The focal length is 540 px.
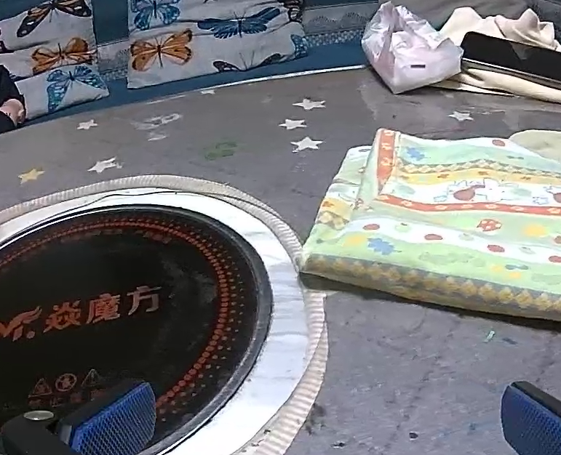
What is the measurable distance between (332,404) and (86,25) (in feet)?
5.694

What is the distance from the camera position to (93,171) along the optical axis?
449 millimetres

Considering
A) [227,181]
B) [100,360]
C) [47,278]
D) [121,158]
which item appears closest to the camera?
[100,360]

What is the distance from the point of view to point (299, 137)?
46.5 cm

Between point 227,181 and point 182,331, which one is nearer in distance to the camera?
point 182,331

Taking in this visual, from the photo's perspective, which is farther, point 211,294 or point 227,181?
point 227,181

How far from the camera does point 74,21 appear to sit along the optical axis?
5.318ft

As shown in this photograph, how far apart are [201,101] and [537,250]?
0.395 metres

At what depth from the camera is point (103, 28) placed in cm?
172.8

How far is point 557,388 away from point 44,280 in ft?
1.027

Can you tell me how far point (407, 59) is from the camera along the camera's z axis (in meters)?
0.515

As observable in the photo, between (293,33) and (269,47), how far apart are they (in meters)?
0.103

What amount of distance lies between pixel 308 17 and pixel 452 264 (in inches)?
68.98

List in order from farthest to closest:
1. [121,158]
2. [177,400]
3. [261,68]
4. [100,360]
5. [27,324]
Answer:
1. [261,68]
2. [121,158]
3. [27,324]
4. [100,360]
5. [177,400]

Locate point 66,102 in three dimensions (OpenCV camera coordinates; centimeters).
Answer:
(-65.9, -38.6, 154.0)

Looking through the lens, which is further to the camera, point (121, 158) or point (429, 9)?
point (429, 9)

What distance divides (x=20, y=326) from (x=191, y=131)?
0.848ft

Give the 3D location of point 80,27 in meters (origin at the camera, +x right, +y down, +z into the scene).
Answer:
(-0.675, -0.669, 1.634)

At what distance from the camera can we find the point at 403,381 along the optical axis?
0.240 metres

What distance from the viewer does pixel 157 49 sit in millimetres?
1676

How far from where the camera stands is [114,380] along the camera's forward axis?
261 millimetres

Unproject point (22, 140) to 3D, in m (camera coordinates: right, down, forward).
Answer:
(-0.279, -0.095, 0.533)

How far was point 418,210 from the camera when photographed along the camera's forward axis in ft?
1.071
